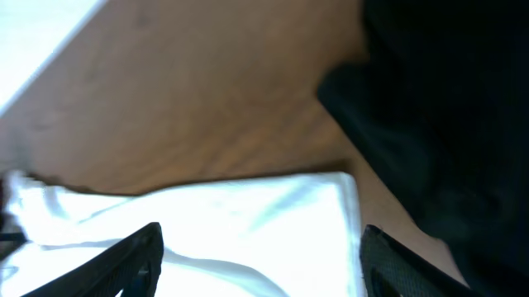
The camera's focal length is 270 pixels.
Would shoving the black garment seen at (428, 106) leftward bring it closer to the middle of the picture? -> yes
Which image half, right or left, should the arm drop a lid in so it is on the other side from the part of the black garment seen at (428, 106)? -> left
